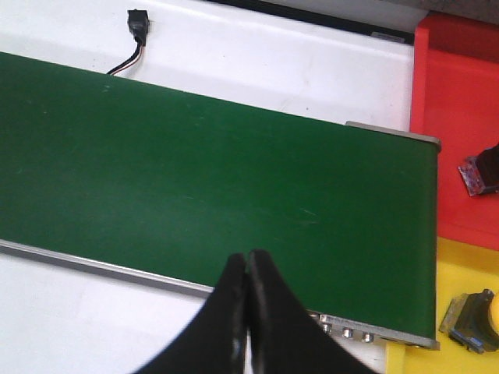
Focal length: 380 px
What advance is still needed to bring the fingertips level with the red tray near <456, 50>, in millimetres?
~359 millimetres
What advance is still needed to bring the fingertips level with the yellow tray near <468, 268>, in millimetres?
~191 millimetres
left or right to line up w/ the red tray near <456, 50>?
right
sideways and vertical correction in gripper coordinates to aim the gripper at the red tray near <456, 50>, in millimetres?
right 228 millimetres / up 53 millimetres
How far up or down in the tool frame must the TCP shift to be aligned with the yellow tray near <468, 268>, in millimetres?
down 121 millimetres
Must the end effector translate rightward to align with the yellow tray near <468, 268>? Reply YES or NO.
YES
